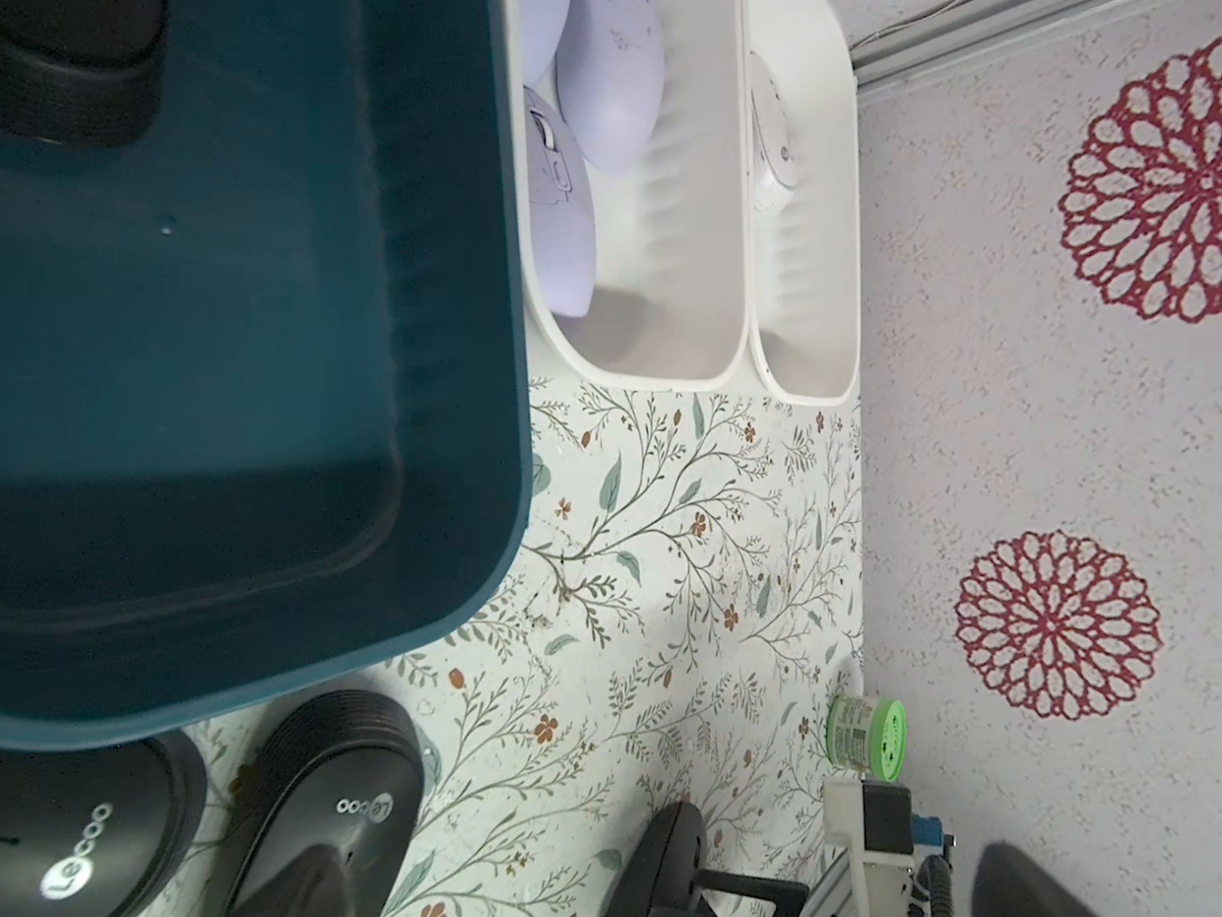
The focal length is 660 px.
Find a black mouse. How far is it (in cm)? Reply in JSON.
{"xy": [332, 785], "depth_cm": 22.0}
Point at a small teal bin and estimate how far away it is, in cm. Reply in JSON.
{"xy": [155, 452], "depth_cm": 19.5}
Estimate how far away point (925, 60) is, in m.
0.64
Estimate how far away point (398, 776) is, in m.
0.24
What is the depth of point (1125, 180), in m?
0.58
